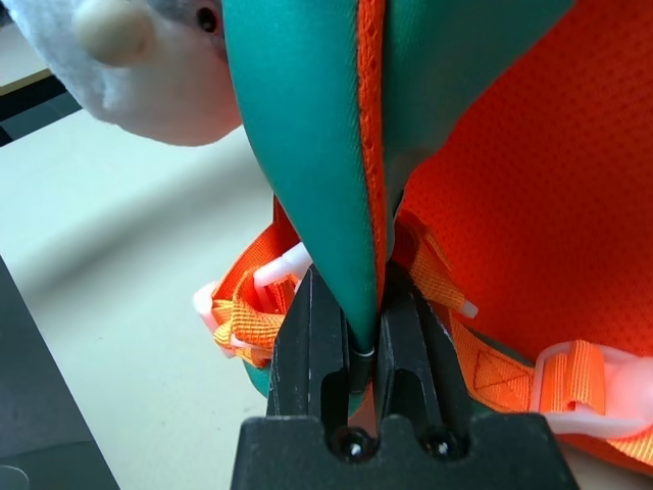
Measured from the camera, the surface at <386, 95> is 7.1 cm away.
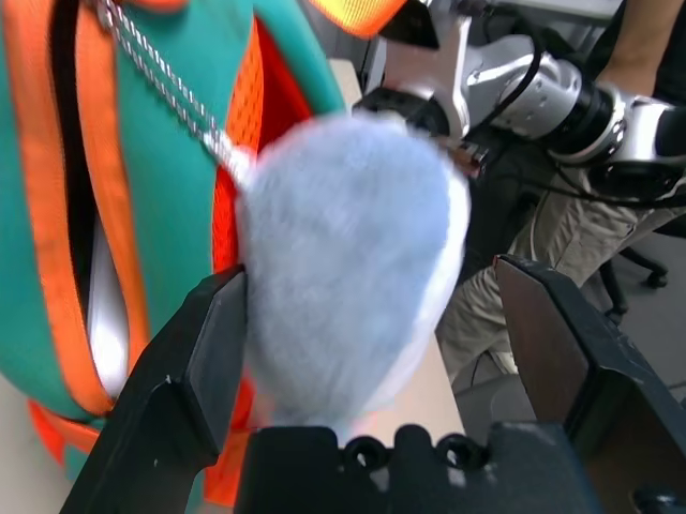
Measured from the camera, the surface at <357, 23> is 15.9 cm away.
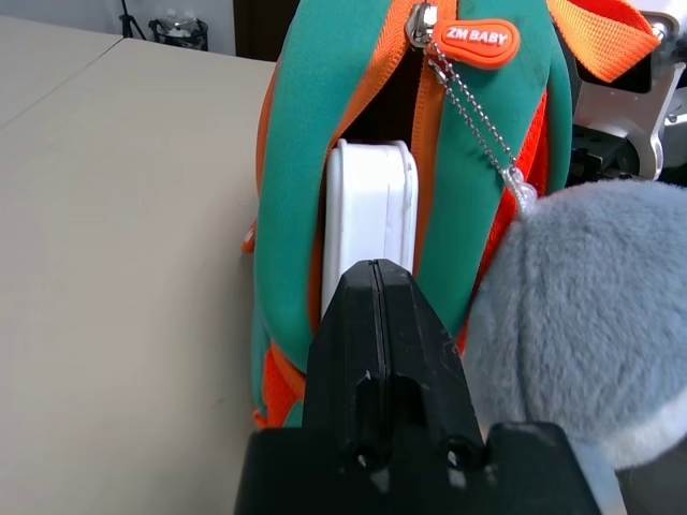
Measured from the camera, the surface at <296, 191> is 14.6 cm away.
